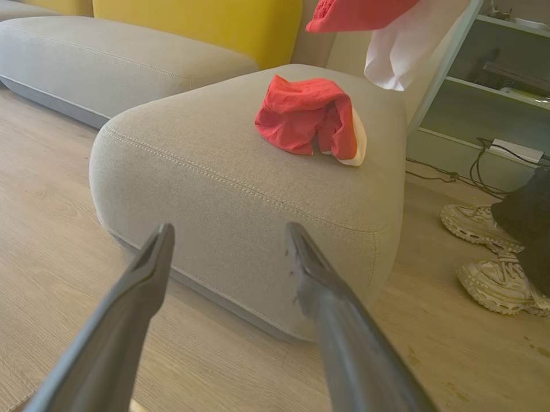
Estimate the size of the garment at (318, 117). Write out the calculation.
Physical span ≈ 15.6 cm
Opposite edges: (262, 106), (363, 127)
Apparent span = √((363 − 262)² + (127 − 106)²) = 103 px
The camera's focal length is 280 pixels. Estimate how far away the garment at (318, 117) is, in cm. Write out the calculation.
Depth = focal length × physical span ÷ apparent span = 280 × 15.6 ÷ 103 = 42.4 cm
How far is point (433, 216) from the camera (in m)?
1.08
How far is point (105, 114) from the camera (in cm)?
106.8
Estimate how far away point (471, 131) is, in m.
1.39
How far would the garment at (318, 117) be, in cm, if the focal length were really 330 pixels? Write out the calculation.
Depth = focal length × physical span ÷ apparent span = 330 × 15.6 ÷ 103 = 50.0 cm
